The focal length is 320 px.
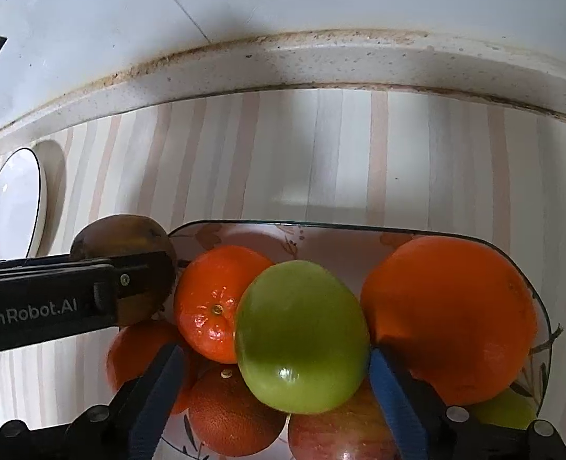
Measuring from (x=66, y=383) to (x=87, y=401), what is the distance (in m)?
0.036

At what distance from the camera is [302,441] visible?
126mm

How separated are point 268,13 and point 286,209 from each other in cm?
13.1

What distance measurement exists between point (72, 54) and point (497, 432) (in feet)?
1.094

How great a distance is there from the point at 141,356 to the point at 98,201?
0.171m

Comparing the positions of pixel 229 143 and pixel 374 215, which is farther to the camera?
pixel 229 143

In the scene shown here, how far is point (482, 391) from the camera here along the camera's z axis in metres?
0.098

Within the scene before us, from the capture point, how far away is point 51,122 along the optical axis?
284 mm

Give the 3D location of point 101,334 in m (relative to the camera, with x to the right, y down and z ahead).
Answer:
(-0.160, 0.088, 0.241)

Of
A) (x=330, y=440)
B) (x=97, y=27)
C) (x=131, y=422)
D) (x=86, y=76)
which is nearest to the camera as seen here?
(x=131, y=422)

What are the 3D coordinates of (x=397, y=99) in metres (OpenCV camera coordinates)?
(0.080, -0.092, 0.204)

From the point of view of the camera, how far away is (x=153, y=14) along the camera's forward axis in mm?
166

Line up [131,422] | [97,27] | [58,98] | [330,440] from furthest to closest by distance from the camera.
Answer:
[58,98] > [97,27] > [330,440] > [131,422]

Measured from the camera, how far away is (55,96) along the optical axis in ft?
0.840

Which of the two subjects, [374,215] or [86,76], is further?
[86,76]

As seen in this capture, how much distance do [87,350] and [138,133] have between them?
0.204m

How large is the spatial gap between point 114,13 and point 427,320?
248 millimetres

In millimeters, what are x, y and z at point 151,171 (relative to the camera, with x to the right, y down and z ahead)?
(-108, -50, 251)

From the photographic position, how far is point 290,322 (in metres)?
0.107

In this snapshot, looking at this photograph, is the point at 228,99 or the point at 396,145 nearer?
the point at 396,145

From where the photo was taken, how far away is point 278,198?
0.707ft

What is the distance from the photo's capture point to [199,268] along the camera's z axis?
160 millimetres

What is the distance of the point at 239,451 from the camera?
0.459ft
